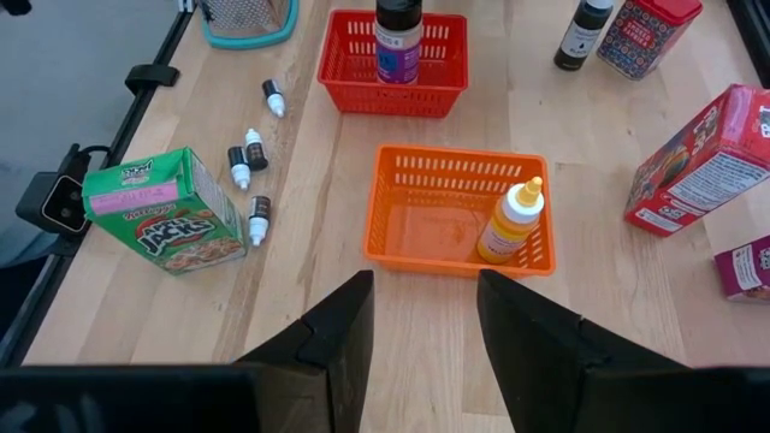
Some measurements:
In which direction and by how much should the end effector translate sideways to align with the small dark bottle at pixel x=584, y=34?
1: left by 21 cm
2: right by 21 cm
2
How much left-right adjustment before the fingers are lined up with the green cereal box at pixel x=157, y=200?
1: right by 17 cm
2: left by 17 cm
2
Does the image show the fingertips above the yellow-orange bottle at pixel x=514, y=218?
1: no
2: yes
1
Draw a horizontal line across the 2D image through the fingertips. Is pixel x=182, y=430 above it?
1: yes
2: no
2
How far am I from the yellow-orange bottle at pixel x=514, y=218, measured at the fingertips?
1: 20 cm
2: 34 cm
1
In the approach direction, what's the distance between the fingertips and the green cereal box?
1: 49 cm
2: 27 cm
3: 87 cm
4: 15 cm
4
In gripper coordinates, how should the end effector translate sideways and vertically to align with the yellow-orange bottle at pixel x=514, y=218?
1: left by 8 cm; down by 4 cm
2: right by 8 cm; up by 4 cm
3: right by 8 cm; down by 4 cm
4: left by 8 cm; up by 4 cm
3
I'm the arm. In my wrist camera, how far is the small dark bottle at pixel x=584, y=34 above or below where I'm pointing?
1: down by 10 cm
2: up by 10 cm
2
